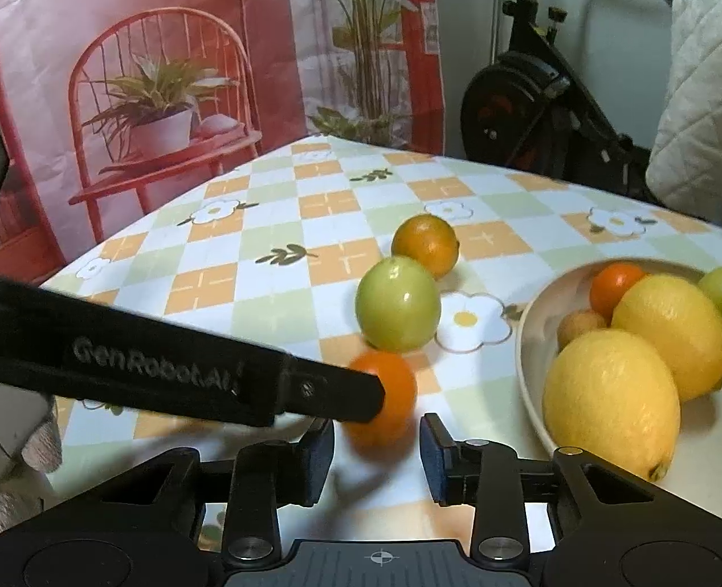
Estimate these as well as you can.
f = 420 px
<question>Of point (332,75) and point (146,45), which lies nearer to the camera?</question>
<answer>point (146,45)</answer>
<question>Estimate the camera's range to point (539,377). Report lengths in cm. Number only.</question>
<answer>19</answer>
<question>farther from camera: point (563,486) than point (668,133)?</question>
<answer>no</answer>
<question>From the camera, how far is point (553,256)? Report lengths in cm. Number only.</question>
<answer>29</answer>
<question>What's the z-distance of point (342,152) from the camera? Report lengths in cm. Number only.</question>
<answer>55</answer>
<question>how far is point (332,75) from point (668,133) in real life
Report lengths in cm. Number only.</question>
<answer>74</answer>
